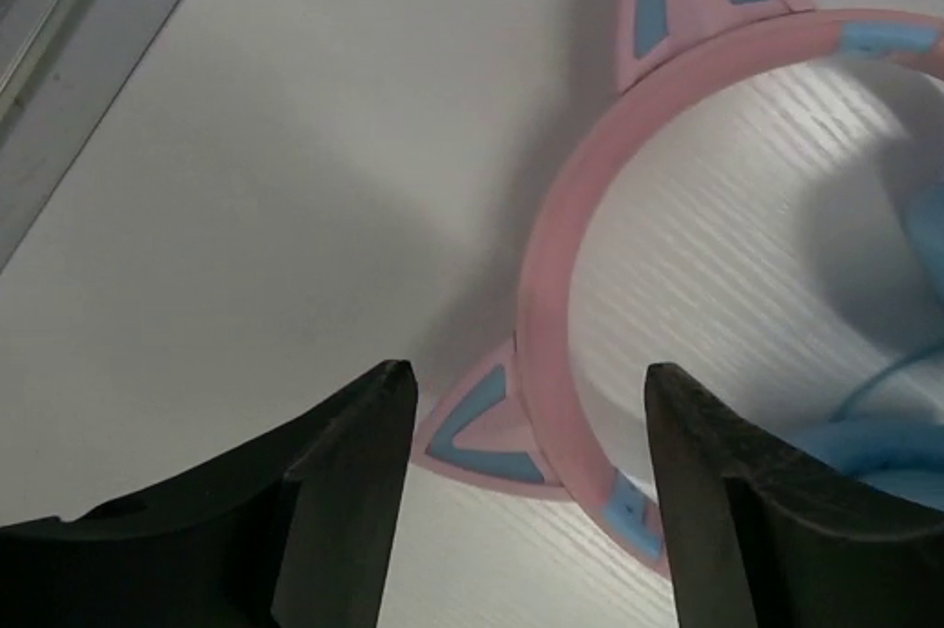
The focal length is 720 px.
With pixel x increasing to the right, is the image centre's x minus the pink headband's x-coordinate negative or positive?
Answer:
negative
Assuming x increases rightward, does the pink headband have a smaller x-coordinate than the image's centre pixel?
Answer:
no
